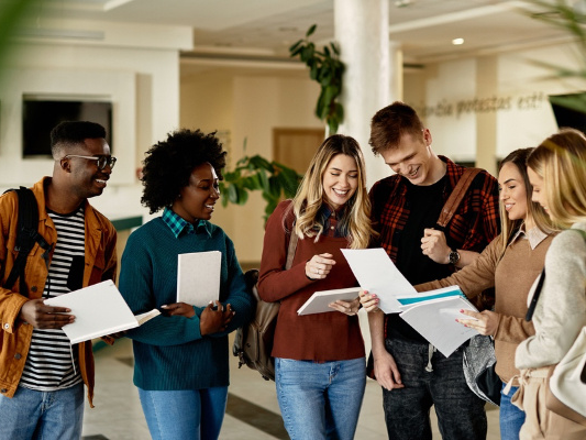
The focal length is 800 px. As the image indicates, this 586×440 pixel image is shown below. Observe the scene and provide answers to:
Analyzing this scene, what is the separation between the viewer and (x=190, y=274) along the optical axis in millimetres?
2799

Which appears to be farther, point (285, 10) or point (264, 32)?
point (264, 32)

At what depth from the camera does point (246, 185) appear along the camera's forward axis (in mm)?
7886

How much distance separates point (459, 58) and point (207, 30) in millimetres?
6035

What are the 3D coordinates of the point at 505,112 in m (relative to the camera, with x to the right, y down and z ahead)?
(4.11, -2.08, 15.50)

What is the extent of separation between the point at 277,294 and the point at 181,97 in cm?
1578

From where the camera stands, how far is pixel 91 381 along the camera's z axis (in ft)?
9.07

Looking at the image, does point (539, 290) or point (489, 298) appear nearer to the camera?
point (539, 290)

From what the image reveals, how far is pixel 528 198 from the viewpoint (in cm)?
270

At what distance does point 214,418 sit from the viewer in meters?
2.89

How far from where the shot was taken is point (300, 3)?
10231 millimetres

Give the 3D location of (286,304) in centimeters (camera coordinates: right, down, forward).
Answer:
(-3, 32, 307)

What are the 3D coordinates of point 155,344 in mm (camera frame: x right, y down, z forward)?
(-483, 438, 2783)

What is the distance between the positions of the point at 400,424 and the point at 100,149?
155 cm

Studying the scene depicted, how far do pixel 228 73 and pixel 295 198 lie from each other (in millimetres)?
14270

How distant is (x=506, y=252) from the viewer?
2756 mm

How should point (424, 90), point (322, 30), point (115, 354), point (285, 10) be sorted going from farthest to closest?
point (424, 90) → point (322, 30) → point (285, 10) → point (115, 354)

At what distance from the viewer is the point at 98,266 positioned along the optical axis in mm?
2743

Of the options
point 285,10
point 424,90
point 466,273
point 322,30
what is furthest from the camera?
point 424,90

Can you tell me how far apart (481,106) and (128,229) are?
30.4 feet

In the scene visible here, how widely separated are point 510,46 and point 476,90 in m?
1.74

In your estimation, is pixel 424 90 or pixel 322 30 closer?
pixel 322 30

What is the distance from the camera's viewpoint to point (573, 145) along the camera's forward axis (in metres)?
2.29
